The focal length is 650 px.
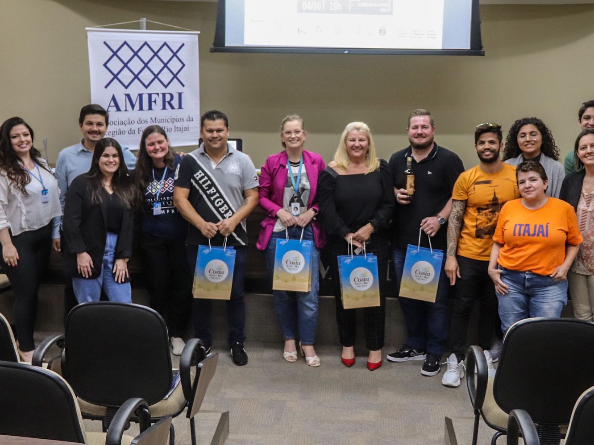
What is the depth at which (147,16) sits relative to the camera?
591 cm

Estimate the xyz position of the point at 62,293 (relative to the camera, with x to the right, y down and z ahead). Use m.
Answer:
(-1.62, 0.49, 4.51)

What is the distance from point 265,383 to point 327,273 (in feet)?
2.79

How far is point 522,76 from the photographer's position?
19.2 ft

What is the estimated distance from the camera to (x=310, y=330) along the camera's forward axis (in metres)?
4.07

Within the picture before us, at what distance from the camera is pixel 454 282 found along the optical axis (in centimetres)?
376

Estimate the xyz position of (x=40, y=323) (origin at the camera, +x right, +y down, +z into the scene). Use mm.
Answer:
(-1791, 709, 4558)

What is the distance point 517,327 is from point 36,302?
2895mm

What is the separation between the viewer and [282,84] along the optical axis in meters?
6.03

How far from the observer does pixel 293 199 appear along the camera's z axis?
3879 mm

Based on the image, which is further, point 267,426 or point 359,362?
point 359,362

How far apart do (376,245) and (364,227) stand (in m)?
0.17

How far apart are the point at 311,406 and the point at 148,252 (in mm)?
1374

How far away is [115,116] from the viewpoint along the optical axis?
4.97 metres

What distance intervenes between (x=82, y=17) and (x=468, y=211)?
410 centimetres

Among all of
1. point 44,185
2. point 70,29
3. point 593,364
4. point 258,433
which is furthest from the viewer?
point 70,29

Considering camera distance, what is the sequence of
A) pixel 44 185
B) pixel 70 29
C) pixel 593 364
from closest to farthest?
1. pixel 593 364
2. pixel 44 185
3. pixel 70 29

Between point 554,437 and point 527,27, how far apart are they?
430cm

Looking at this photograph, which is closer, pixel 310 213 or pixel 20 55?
pixel 310 213

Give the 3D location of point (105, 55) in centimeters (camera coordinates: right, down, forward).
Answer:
(-146, -127, 497)

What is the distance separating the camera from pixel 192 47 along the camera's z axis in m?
5.17

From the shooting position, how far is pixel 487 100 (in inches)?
232

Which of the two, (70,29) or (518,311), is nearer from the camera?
(518,311)
